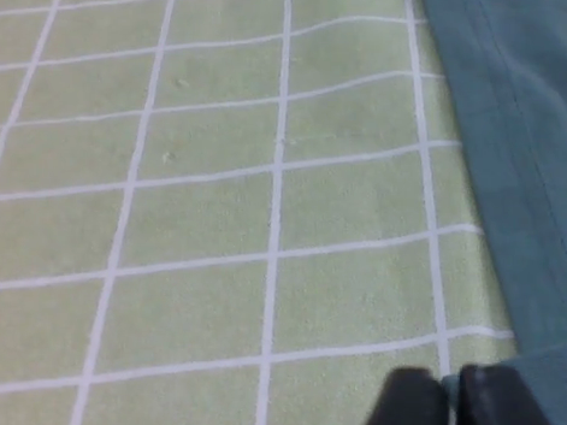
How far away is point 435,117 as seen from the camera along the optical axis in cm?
35.6

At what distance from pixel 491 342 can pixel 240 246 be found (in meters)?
0.084

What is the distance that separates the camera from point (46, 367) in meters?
0.304

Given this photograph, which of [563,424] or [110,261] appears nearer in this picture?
[563,424]

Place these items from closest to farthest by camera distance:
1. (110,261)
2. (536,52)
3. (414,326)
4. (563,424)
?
(563,424), (414,326), (110,261), (536,52)

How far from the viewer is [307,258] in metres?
0.316

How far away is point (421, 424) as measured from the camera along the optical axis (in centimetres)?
9.9

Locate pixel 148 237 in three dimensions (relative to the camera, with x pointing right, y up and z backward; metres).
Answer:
(-0.040, -0.007, -0.336)

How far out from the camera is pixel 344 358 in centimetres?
28.6

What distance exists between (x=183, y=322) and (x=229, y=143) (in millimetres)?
78

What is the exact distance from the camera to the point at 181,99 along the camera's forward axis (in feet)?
1.269

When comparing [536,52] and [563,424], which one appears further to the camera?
[536,52]

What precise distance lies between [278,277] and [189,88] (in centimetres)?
10.5

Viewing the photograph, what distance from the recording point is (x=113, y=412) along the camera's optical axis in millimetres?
288

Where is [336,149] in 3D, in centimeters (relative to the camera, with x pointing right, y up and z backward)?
(1.7, 2.0, -35.2)

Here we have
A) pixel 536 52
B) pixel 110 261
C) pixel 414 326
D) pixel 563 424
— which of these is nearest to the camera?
pixel 563 424

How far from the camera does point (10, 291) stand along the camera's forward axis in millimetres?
328

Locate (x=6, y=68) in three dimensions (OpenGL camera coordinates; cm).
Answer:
(-10.1, 5.4, -41.9)

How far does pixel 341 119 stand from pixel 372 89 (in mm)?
19

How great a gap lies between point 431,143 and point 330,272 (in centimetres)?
6.2

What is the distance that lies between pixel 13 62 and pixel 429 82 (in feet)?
0.519

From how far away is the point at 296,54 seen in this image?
1.299ft
